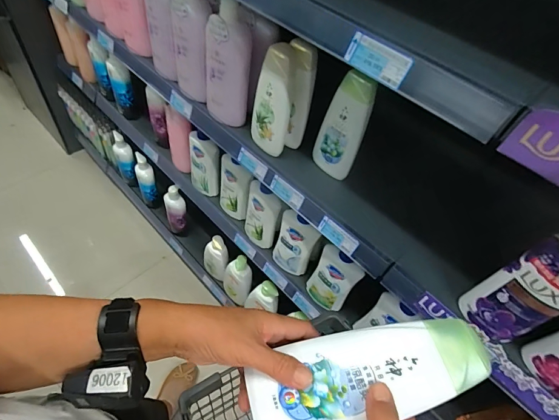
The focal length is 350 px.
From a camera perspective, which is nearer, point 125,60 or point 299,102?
point 299,102

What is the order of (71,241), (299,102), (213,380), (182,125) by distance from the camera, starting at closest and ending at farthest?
(213,380) → (299,102) → (182,125) → (71,241)

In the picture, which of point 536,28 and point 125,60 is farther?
point 125,60

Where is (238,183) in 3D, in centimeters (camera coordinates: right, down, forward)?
(-10.9, -6.8, 91.2)

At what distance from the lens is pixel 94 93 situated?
129.8cm

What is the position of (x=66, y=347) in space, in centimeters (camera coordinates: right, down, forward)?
(-19.6, 12.6, 30.6)

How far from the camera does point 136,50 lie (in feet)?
3.000

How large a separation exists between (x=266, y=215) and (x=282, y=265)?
0.150 metres

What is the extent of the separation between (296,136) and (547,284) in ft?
1.541

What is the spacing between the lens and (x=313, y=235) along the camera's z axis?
0.806m

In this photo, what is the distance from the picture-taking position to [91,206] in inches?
79.26

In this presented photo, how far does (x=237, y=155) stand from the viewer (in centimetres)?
78.0

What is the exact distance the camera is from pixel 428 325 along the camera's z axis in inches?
13.25

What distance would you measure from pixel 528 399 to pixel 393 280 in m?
0.243

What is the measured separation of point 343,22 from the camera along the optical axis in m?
0.454

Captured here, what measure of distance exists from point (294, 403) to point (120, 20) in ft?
3.126

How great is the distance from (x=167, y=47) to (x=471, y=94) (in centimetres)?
62.6

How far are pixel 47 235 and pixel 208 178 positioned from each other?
179.5 centimetres

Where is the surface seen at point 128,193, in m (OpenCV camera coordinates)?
(-0.652, -0.069, 1.470)

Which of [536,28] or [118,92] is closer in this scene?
[536,28]

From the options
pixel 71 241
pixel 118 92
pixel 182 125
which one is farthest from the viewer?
pixel 71 241

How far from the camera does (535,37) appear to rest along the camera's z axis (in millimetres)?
670

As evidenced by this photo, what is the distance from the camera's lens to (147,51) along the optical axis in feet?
2.867
